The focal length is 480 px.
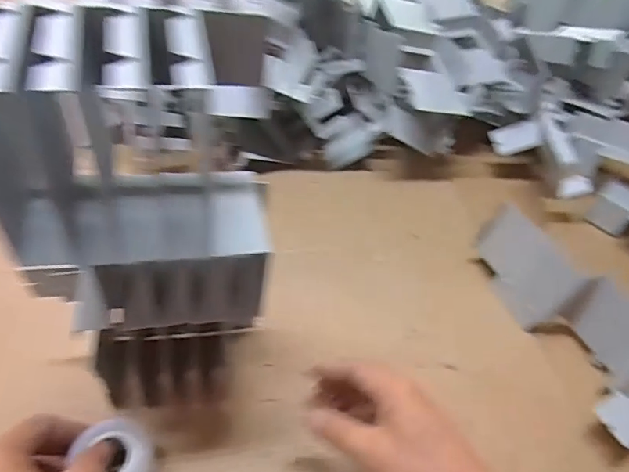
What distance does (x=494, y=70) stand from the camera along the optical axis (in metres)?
0.649

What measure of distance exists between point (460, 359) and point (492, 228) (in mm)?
158

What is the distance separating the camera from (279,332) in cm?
46.9

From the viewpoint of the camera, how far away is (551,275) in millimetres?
496

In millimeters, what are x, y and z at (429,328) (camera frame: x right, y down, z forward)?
(120, 96, 491)

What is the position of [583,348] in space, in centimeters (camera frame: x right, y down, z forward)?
(28.2, 11.8, 49.2)

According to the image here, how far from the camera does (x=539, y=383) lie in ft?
1.506

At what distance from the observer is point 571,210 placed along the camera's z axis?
0.641 meters

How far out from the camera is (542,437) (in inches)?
16.91

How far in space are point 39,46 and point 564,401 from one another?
1.618ft

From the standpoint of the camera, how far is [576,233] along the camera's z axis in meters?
0.652

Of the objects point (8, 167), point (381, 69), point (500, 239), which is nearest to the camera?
point (8, 167)

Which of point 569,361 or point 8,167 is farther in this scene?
point 569,361

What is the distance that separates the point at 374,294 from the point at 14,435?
0.339 meters

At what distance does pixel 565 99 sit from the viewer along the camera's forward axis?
661mm

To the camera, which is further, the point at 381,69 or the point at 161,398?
the point at 381,69

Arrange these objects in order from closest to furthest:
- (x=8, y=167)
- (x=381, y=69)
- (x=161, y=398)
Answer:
(x=8, y=167) → (x=161, y=398) → (x=381, y=69)

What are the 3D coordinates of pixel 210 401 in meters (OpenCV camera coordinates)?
(-0.094, 0.152, 0.434)

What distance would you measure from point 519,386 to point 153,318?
347 mm

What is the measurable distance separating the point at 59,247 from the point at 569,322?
0.480 meters

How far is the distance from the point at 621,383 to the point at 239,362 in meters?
0.364

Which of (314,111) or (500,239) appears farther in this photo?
(314,111)

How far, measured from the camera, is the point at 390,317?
49.9 centimetres
